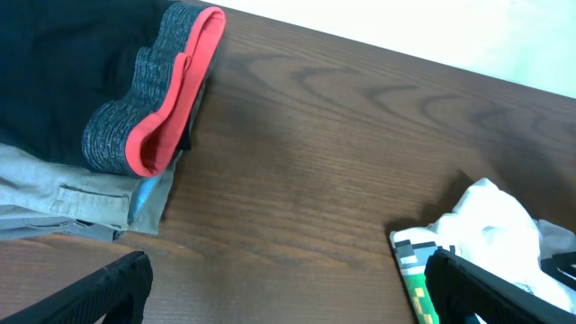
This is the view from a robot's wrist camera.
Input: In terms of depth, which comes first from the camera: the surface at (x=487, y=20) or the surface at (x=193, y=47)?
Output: The surface at (x=193, y=47)
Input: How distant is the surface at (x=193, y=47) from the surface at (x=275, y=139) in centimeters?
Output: 14.2 centimetres
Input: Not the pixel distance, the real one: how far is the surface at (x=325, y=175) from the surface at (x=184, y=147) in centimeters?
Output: 17.4 centimetres
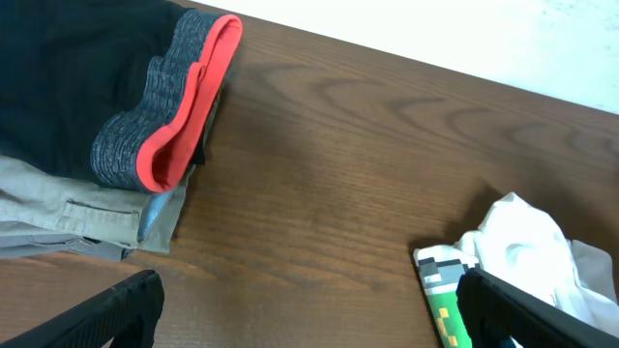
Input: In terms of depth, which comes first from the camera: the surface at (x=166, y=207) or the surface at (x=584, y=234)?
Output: The surface at (x=166, y=207)
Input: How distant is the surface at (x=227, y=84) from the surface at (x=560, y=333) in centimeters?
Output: 39.1 centimetres
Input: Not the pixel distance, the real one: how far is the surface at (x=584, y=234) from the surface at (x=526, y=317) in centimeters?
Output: 53.6 centimetres
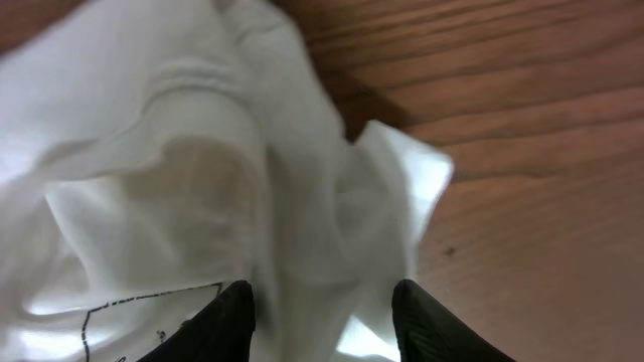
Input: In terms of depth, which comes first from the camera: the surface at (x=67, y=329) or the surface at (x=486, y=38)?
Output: The surface at (x=67, y=329)
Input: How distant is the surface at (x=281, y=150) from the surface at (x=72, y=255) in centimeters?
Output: 9.1 centimetres
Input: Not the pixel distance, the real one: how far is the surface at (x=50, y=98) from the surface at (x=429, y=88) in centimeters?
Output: 15.7 centimetres
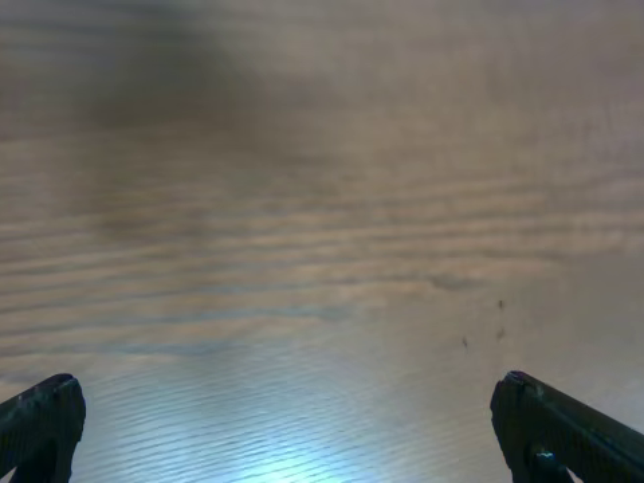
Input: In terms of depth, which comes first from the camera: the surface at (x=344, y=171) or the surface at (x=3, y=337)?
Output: The surface at (x=3, y=337)
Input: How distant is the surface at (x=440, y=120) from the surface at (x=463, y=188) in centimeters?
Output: 5.1 centimetres
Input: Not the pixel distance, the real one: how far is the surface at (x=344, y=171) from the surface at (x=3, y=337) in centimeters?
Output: 22.2 centimetres
